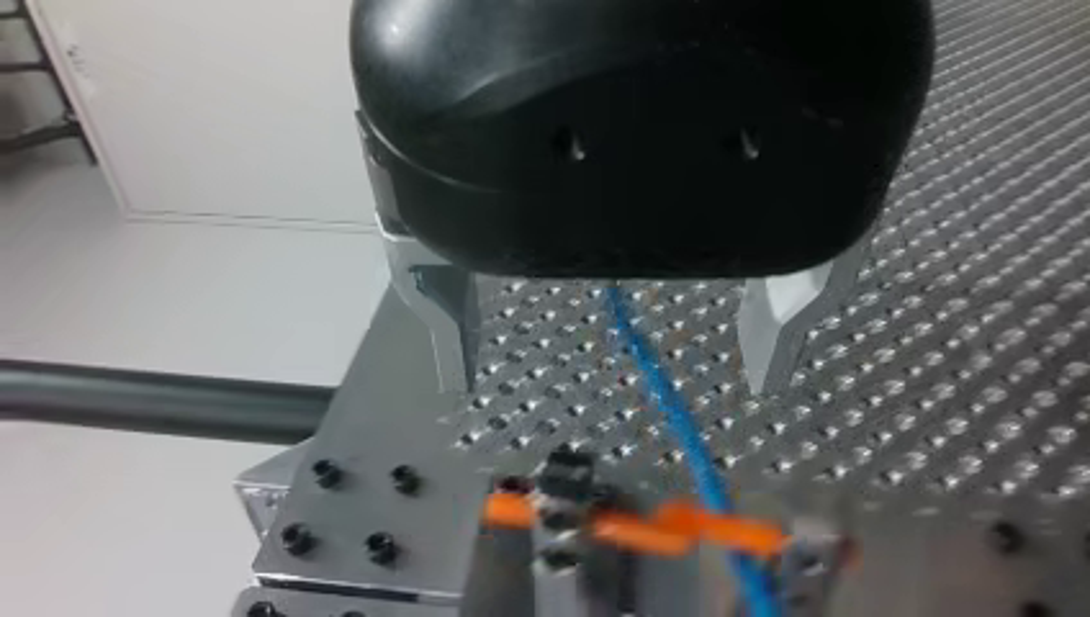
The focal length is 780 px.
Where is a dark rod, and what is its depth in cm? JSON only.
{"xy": [70, 394], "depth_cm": 38.0}
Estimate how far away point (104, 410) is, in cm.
37.8
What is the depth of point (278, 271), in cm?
155.4
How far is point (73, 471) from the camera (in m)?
1.212
